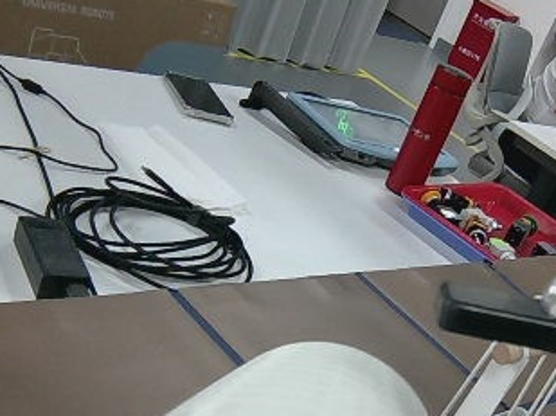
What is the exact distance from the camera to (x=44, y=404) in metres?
0.577

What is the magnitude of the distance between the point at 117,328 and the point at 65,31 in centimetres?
245.3

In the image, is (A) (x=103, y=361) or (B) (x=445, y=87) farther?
(B) (x=445, y=87)

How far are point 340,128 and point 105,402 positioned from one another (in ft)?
3.160

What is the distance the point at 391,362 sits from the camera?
0.771 m

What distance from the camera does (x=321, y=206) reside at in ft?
4.072

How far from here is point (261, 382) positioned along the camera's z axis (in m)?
0.173

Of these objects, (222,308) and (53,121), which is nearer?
(222,308)

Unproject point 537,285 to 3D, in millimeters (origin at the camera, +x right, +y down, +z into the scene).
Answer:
(341, 100, 1065)

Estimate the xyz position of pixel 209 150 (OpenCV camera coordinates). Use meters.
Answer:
(-0.099, -0.084, 1.277)

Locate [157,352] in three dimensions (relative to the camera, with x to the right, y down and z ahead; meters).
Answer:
(-0.094, 0.114, 0.669)

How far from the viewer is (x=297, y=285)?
2.764ft

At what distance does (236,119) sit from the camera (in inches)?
56.73

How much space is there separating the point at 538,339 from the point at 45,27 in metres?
2.928

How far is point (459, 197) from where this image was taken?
4.496 ft

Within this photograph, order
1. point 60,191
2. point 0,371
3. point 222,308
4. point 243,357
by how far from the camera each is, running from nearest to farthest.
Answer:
point 0,371, point 243,357, point 222,308, point 60,191

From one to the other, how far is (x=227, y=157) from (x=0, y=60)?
0.346 meters

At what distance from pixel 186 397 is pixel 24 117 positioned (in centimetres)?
63.6

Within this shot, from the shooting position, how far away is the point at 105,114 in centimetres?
125.5

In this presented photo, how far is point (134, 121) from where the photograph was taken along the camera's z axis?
1.269 meters

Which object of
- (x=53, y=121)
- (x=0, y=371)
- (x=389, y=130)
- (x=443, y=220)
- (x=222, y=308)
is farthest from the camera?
(x=389, y=130)

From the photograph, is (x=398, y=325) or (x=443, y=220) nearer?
(x=398, y=325)

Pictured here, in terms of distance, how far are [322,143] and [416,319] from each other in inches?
24.20
